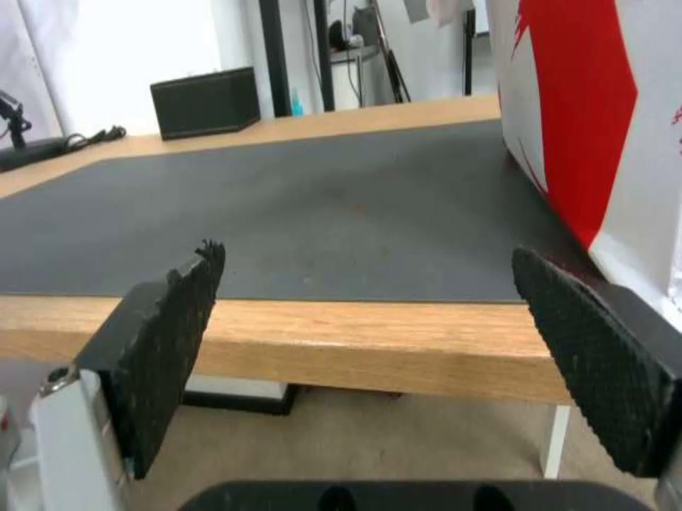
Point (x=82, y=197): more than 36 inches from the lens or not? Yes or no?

No.

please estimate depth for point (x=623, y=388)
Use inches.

Point (x=623, y=388) sits about 3.1 inches away.

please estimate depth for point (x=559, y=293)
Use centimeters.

About 10.2 centimeters from the camera.

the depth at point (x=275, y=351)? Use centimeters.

About 22.6 centimeters from the camera.

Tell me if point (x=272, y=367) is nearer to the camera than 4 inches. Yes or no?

No.

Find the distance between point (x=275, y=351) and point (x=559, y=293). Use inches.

Approximately 6.6 inches.

